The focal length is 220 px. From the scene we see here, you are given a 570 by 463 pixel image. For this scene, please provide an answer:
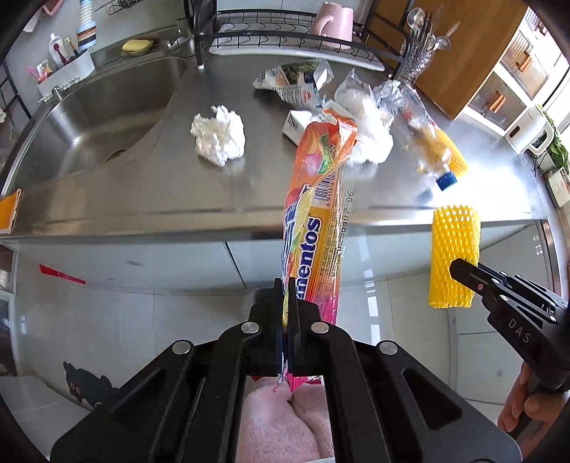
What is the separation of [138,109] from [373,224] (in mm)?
691

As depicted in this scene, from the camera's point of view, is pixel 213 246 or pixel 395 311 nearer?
pixel 213 246

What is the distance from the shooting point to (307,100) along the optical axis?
24.6 cm

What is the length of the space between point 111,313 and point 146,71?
1.073 metres

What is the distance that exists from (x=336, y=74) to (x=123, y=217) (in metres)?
0.421

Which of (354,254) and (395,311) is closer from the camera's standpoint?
(354,254)

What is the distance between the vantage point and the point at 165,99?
47.0cm

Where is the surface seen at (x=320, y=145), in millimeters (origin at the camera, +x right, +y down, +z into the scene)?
(20, -47, 115)

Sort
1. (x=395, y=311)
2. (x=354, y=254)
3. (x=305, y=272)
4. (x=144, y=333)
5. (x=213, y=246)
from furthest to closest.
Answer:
(x=395, y=311), (x=144, y=333), (x=354, y=254), (x=213, y=246), (x=305, y=272)

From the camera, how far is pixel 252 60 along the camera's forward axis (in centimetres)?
32.9

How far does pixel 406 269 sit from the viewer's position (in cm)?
84.9

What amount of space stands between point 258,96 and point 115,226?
26.1cm

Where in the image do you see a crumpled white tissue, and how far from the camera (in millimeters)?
(219, 137), 208 millimeters

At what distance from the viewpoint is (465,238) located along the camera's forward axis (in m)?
0.143

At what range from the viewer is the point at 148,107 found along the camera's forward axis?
48.0 centimetres

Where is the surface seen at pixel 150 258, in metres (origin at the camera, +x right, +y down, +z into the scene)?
(-0.255, 0.054, 0.355)

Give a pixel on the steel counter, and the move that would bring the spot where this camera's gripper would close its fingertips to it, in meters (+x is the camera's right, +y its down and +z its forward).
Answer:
(150, 199), offset (-0.146, -0.067, 0.073)

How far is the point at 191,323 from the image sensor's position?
846 mm

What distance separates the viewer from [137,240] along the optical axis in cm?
20.4
